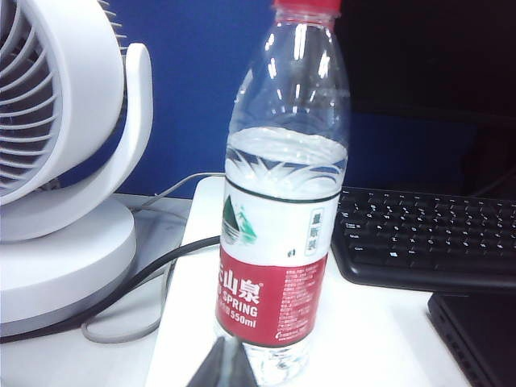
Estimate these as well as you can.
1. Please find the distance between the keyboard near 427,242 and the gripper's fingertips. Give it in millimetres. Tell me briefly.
Approximately 315 mm.
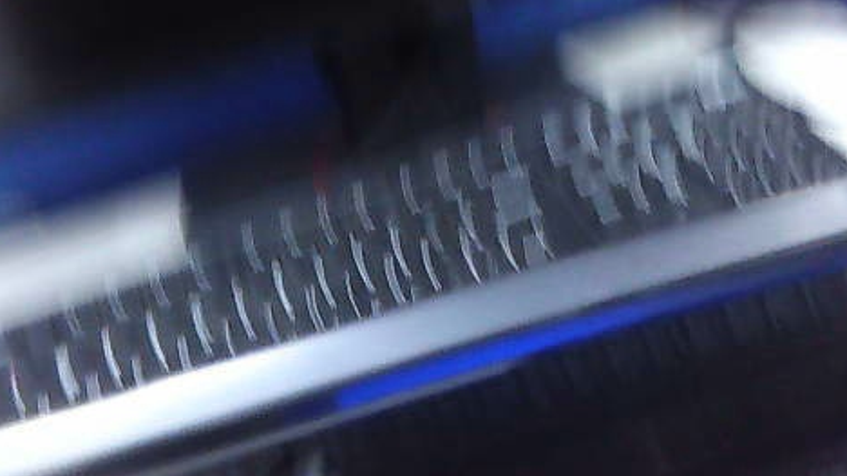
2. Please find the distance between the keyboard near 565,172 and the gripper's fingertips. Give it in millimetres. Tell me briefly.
Approximately 337 mm.
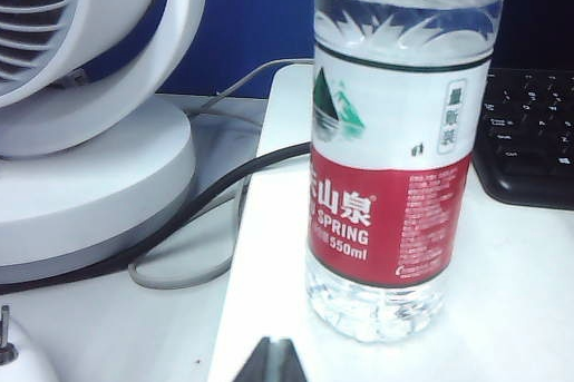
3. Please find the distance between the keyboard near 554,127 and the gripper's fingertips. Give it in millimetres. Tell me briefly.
Approximately 311 mm.
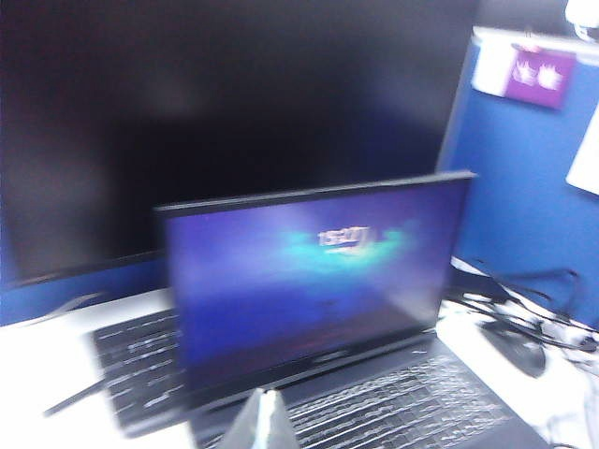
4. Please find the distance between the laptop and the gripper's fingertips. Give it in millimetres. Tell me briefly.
Approximately 357 mm.
